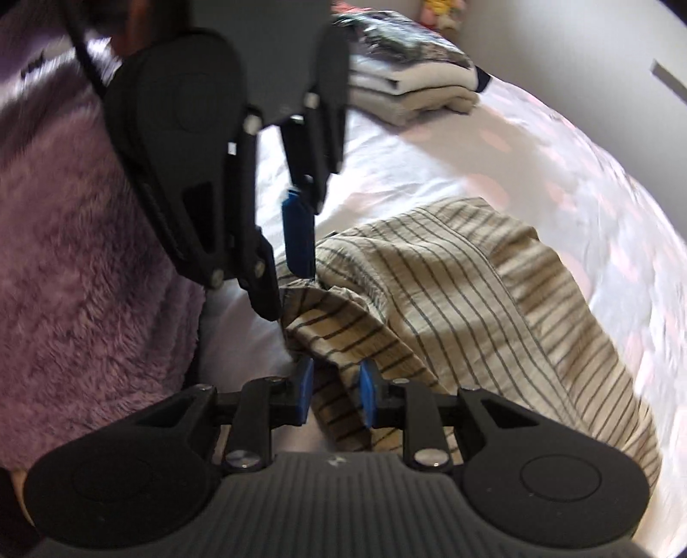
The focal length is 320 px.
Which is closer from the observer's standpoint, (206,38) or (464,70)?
(206,38)

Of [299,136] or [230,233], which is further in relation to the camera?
[299,136]

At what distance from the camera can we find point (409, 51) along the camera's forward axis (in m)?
0.348

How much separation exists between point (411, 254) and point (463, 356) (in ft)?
0.258

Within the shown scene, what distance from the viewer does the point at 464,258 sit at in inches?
8.76

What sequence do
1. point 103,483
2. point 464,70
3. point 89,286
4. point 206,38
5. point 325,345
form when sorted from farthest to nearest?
point 464,70, point 325,345, point 89,286, point 206,38, point 103,483

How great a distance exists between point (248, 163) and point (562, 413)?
23.0cm

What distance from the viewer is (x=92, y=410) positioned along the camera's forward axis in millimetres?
91

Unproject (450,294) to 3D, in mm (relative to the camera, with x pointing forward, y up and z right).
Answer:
(209, -4, 77)

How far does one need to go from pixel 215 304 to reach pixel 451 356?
0.172 meters

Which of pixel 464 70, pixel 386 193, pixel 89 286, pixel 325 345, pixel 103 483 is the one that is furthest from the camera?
pixel 464 70

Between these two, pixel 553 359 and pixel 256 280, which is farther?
pixel 553 359

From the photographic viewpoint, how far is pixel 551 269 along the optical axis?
23.1cm

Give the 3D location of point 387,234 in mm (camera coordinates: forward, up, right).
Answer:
(232, 39, 37)

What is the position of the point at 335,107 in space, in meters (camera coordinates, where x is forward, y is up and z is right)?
(0.134, 0.085, -0.001)

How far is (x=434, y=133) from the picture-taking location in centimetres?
43.9

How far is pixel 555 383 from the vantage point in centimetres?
17.6

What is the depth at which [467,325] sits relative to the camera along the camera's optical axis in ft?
0.643

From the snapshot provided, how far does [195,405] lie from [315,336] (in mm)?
108

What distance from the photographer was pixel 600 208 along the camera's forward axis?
44.3cm

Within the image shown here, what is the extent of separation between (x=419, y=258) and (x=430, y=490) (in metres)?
0.187

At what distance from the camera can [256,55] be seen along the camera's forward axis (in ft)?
0.261

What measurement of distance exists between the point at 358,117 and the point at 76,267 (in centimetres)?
43.5
